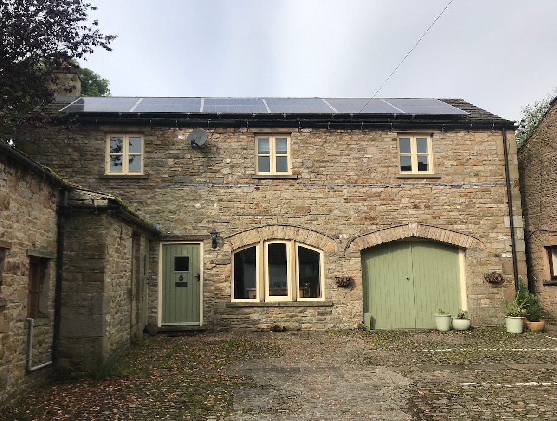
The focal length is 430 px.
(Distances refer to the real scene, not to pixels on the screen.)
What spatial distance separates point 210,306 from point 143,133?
15.5 ft

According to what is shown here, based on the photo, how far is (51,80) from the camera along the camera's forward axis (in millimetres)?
10648

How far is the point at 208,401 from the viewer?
5.43 meters

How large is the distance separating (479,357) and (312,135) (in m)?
6.47

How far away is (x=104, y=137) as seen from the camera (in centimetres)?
1088

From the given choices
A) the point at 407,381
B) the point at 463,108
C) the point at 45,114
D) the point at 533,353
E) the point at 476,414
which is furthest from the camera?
the point at 463,108

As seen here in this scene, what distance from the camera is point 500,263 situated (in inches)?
439

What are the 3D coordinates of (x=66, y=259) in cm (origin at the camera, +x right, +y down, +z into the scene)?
(-331, 77, 675)

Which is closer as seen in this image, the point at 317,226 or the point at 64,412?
the point at 64,412

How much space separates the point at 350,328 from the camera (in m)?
10.7

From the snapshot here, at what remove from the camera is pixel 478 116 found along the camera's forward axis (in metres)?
12.1

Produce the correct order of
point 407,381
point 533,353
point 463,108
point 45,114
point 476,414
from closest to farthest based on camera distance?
point 476,414 → point 407,381 → point 533,353 → point 45,114 → point 463,108

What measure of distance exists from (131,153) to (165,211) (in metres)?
1.76

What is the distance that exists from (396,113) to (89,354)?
29.8 ft

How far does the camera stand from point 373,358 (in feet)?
25.6

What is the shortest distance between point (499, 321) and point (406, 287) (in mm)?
2454

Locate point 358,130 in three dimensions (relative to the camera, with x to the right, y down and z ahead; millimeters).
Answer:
(2120, -2145, 11492)

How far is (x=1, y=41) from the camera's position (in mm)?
9734

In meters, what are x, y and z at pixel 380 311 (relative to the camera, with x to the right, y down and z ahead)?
(2.60, 2.58, 11.02)

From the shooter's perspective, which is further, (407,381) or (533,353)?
(533,353)

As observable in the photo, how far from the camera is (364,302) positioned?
11.0 metres

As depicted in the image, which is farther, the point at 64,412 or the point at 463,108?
the point at 463,108

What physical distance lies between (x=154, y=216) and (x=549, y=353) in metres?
8.96
